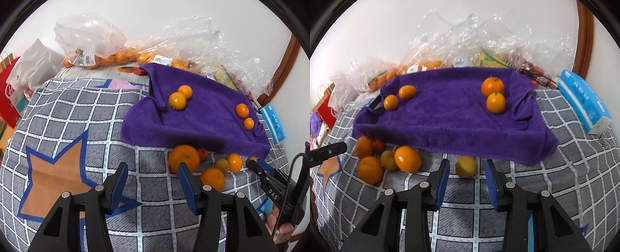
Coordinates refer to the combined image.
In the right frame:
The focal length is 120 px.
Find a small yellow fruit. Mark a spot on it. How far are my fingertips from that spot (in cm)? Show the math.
Where the fingertips would meet: pixel (468, 165), depth ≈ 12.9 cm
Small yellow fruit: pixel (466, 167), depth ≈ 12.2 cm
Forward = object depth - fingertip depth = 12.2 - 12.9 = -0.7 cm
Right of the fingertips ≈ -0.2 cm
Down from the fingertips ≈ 0.0 cm
Distance = √(forward² + right² + down²) = √((-0.7)² + (-0.2)² + 0.0²) = 0.7 cm
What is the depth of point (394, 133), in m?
0.145
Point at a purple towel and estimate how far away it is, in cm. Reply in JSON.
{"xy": [455, 116], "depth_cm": 19.3}
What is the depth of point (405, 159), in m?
0.123
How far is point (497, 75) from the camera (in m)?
0.253
